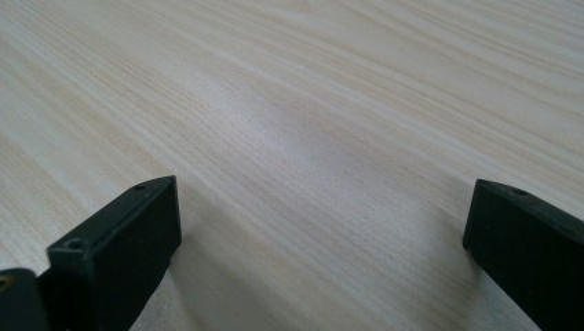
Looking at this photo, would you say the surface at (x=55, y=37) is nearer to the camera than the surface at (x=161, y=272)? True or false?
false
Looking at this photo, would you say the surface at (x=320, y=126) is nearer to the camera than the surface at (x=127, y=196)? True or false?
false
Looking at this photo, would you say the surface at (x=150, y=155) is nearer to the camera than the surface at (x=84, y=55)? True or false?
true
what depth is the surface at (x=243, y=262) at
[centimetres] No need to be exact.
Depth: 10 centimetres.
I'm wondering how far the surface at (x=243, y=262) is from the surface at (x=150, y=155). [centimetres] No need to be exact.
Roughly 6 centimetres in a straight line.
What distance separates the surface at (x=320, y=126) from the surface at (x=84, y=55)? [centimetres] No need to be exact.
~12 centimetres
